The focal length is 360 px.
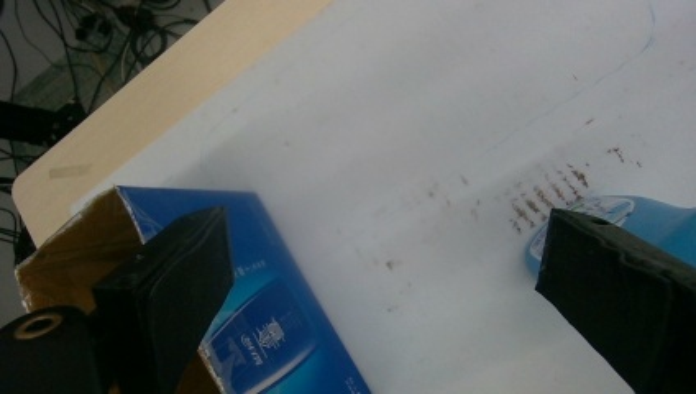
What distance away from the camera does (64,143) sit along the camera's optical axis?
448mm

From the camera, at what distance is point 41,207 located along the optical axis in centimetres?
45.4

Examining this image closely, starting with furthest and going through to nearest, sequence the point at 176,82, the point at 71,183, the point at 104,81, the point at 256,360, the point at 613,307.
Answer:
the point at 104,81, the point at 71,183, the point at 176,82, the point at 256,360, the point at 613,307

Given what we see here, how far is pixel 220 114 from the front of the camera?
1.231 feet

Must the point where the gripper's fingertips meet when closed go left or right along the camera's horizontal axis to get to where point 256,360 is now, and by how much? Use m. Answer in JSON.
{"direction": "left", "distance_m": 0.067}

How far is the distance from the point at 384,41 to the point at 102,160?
0.362 metres

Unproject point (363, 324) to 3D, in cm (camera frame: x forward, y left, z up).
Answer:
(34.0, -1.4, -12.1)

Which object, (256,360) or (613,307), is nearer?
(613,307)

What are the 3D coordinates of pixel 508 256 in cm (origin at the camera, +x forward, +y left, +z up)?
(31.3, -14.0, -5.2)

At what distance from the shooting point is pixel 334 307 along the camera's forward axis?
346 mm

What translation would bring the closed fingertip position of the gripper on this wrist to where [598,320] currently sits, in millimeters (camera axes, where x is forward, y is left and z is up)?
(-38, -44, -19)

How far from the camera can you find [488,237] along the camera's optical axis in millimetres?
316

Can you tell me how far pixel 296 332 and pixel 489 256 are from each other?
179 millimetres

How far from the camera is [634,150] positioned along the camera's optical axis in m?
0.291

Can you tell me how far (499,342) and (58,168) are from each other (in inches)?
21.49

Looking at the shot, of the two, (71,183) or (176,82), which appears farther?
(71,183)

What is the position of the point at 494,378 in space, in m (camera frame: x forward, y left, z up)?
(0.315, -0.130, -0.161)

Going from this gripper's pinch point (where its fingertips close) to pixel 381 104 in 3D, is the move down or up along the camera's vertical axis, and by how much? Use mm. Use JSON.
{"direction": "up", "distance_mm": 96}

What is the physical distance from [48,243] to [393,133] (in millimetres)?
273

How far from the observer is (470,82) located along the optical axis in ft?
1.050

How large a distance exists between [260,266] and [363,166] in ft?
0.434

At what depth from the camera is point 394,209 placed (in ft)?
1.097

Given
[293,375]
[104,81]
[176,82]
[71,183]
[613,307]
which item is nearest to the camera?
[613,307]

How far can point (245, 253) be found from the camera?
0.279 m

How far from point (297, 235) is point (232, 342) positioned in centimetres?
15.3

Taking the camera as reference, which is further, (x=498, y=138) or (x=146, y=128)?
(x=146, y=128)

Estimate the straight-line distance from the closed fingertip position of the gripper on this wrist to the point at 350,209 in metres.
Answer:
0.230
